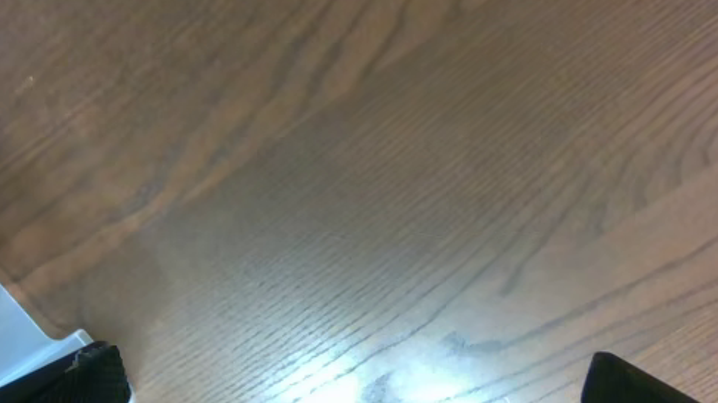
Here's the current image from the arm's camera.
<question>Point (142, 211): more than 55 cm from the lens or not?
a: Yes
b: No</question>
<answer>b</answer>
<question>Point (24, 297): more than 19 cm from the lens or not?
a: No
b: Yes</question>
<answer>b</answer>
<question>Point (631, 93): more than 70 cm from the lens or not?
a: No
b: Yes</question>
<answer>a</answer>
